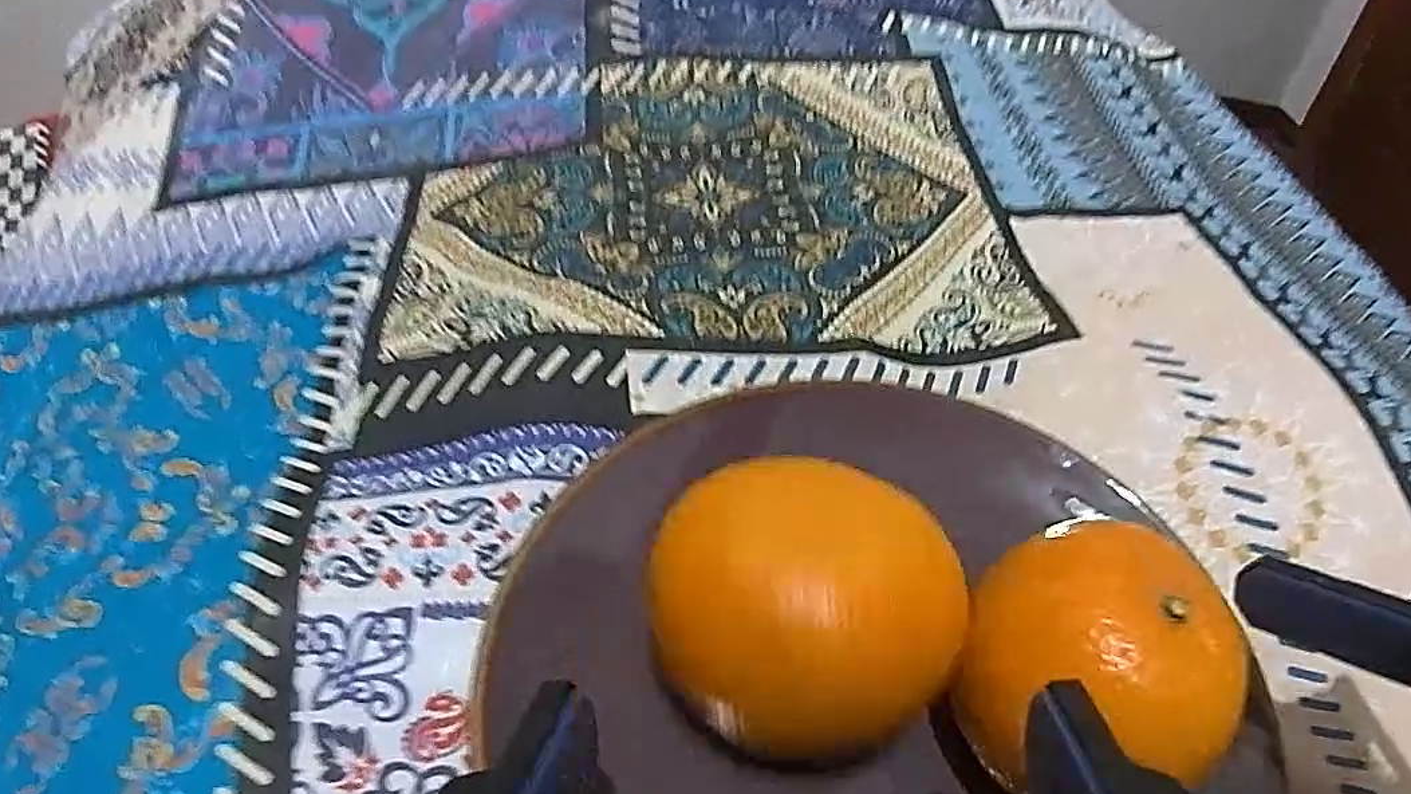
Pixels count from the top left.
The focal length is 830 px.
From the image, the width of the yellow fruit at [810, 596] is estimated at 62 millimeters.
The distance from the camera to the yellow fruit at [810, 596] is 144 millimeters.
